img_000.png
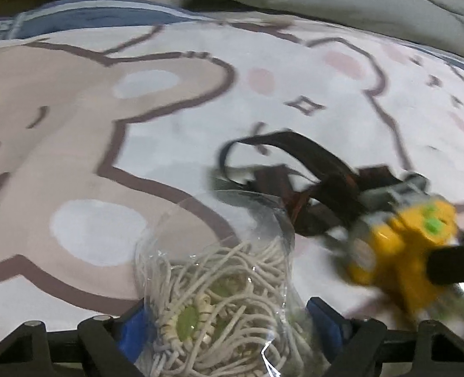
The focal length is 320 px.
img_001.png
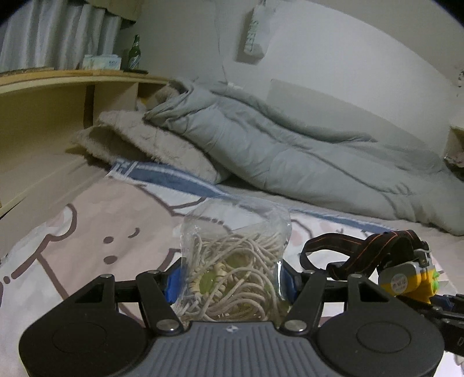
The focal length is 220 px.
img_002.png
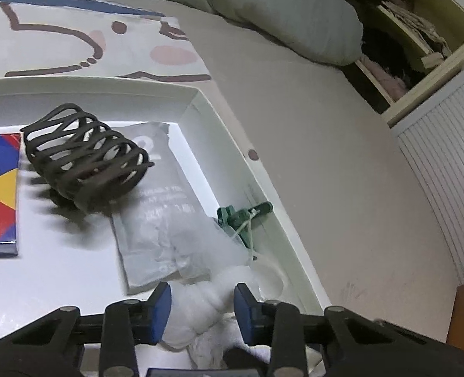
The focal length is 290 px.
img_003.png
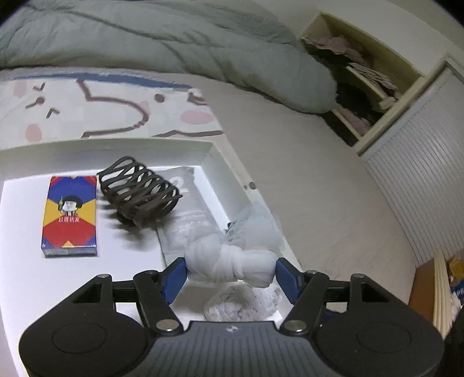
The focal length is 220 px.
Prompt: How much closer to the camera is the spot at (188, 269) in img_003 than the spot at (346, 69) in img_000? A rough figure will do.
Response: 0.19m

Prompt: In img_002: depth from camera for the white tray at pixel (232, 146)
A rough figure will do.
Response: 0.26m

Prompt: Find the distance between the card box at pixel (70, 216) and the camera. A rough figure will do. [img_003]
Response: 0.17m

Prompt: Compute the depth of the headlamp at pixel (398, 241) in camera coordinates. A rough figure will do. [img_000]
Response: 0.15m

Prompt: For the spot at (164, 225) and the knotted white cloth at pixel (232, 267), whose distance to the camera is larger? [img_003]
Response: The spot at (164, 225)

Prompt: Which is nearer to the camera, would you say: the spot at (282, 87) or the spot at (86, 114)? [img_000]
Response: The spot at (86, 114)

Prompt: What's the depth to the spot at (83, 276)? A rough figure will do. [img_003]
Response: 0.17m

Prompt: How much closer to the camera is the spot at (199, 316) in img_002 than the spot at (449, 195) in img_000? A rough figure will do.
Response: 0.07m

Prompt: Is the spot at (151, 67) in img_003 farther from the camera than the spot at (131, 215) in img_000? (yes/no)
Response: Yes

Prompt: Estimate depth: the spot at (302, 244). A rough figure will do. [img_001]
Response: 0.44m

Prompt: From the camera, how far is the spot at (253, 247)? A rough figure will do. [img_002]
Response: 0.25m

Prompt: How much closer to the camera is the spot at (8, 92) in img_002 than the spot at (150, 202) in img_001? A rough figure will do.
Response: 0.29m

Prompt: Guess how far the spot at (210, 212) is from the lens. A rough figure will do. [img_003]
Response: 0.26m

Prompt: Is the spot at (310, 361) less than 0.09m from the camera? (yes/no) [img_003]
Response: Yes

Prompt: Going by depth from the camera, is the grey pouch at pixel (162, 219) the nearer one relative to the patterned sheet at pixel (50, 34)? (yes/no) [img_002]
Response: Yes

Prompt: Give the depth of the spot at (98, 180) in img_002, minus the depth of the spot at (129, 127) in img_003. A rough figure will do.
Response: -0.17m

